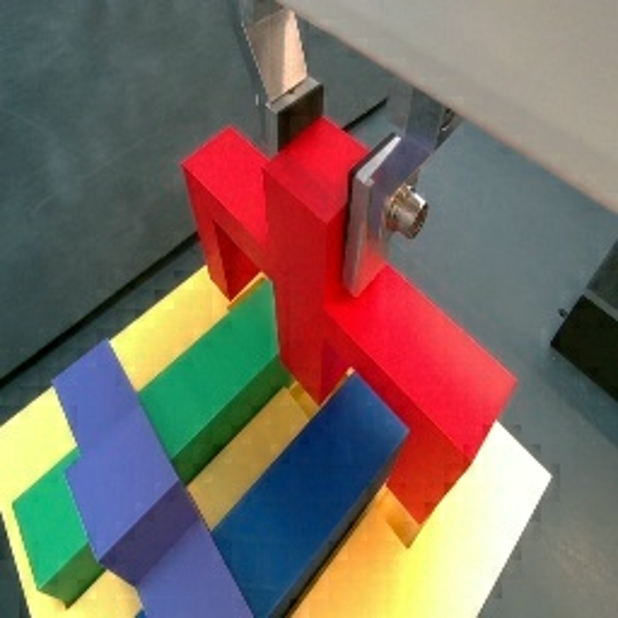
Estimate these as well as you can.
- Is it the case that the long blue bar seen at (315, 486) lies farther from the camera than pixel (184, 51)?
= No.
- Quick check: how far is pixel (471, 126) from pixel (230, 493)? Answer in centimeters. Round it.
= 43
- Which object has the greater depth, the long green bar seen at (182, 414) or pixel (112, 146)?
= pixel (112, 146)
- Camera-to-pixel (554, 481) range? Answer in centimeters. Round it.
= 26
